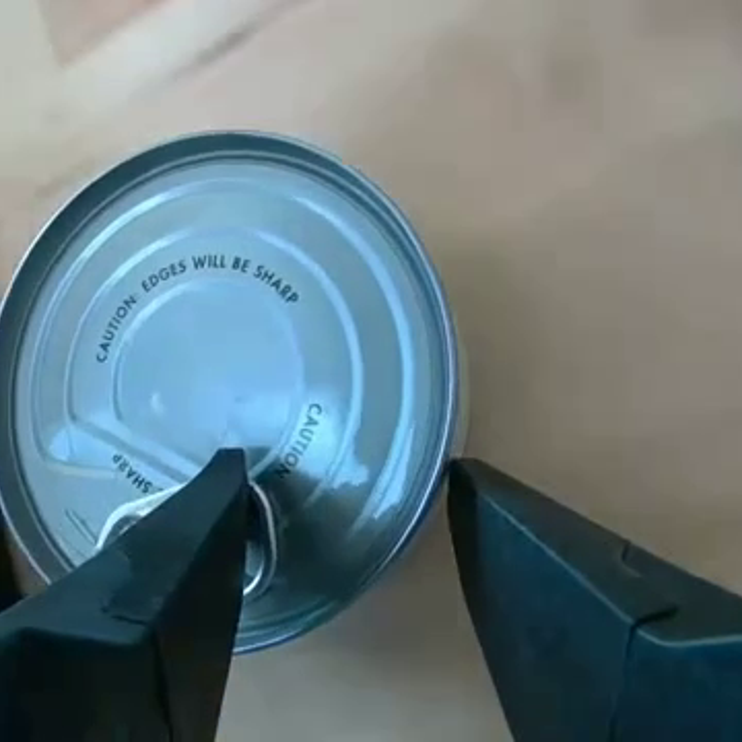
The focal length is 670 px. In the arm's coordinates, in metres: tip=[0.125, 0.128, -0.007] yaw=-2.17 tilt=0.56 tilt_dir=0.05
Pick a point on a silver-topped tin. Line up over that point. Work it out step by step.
Silver-topped tin: at (221, 382)
Spot straight below the gripper: (358, 493)
Offset right in the image: about -0.022 m
Offset up in the image: about 0.018 m
Image right, in the arm's axes = (cos(yaw), sin(yaw)) = (cos(-2.17), sin(-2.17)) = (-0.564, -0.826)
Image up, in the arm's axes = (-sin(yaw), cos(yaw)) = (0.826, -0.564)
Move = offset right * image right + offset up * image up = -0.022 * (-0.564, -0.826) + 0.018 * (0.826, -0.564) = (0.027, 0.008) m
Target = tip + move = (0.125, 0.128) + (0.027, 0.008) = (0.152, 0.136) m
Length of the move = sqrt(0.027^2 + 0.008^2) = 0.028 m
Lined up to begin with (within 0.02 m)? 0.028 >= 0.02, so no
